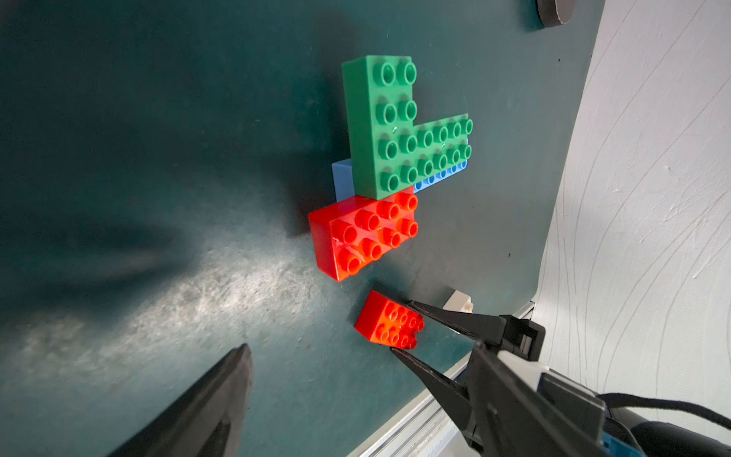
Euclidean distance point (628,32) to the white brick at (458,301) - 67 cm
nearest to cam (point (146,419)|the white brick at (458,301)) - Point (146,419)
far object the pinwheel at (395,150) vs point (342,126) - Point (342,126)
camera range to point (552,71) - 38 cm
